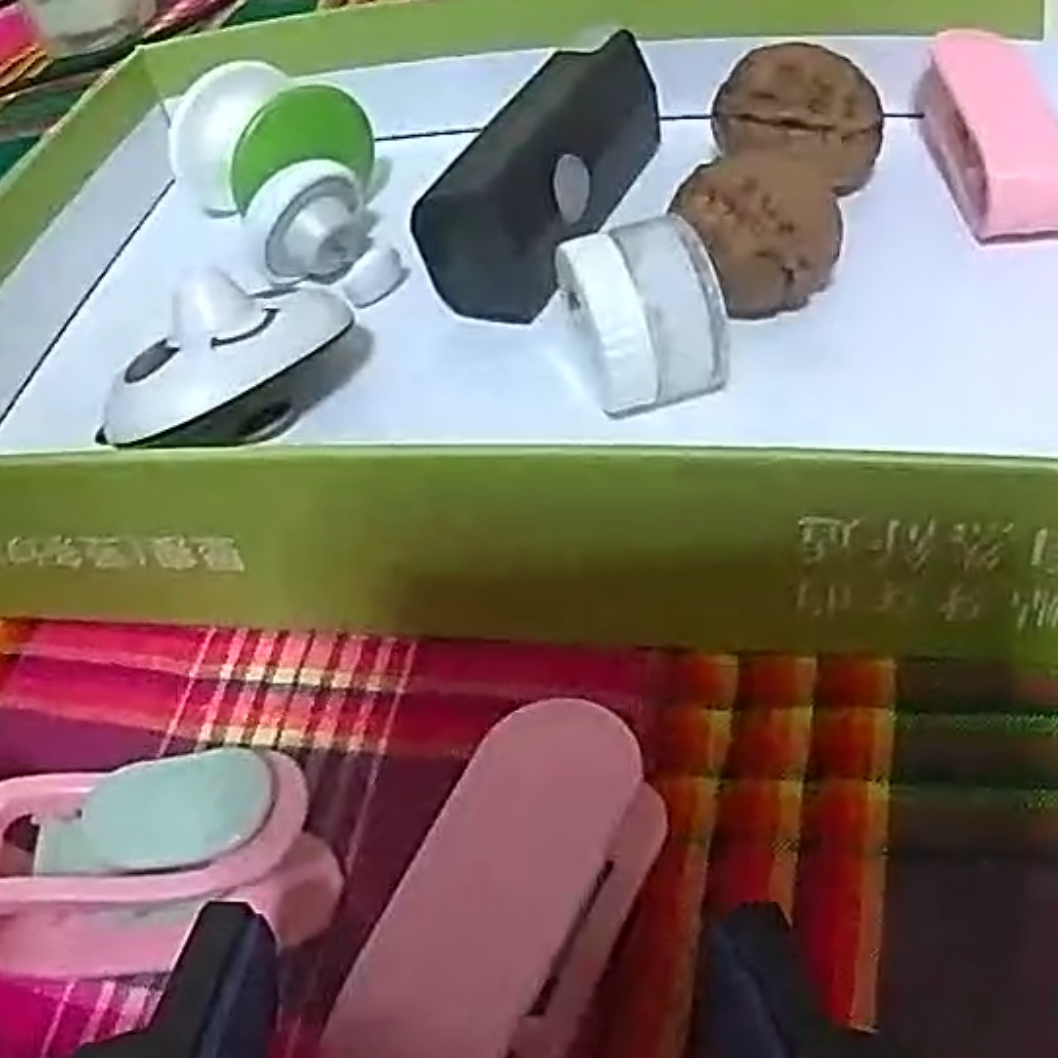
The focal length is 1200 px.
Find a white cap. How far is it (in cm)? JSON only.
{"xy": [647, 313], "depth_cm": 16.4}
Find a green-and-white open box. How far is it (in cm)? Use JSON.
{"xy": [529, 576], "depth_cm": 14.7}
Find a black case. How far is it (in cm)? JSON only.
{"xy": [539, 176], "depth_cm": 19.4}
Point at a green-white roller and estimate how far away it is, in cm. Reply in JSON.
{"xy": [276, 157], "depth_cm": 21.6}
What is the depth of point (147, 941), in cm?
13.3
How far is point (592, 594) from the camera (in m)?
0.147
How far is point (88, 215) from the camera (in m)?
0.240
